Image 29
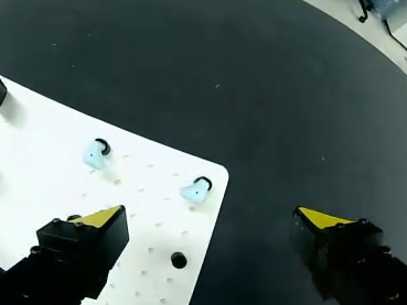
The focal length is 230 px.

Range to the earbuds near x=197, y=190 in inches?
roughly 5.7 inches
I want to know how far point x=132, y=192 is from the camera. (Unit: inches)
roughly 6.5 inches
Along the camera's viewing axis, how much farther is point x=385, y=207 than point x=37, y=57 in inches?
roughly 2.2 inches
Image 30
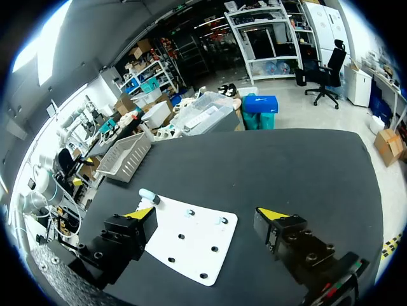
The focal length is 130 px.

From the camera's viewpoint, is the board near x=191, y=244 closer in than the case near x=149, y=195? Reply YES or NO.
YES
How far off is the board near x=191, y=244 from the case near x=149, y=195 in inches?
roughly 6.6 inches
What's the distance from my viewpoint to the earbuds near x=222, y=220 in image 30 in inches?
roughly 9.7 inches
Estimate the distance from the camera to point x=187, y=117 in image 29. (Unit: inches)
roughly 7.7 inches
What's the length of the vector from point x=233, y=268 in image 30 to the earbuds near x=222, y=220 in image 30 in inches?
roughly 4.0 inches
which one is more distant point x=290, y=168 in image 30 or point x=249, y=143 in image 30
point x=249, y=143 in image 30
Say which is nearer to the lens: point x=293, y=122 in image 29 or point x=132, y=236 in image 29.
point x=132, y=236 in image 29
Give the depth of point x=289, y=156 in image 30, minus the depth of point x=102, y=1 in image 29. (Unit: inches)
3.5 inches
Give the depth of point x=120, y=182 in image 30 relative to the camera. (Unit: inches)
roughly 20.8 inches
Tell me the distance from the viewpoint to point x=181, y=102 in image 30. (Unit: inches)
roughly 55.3 inches
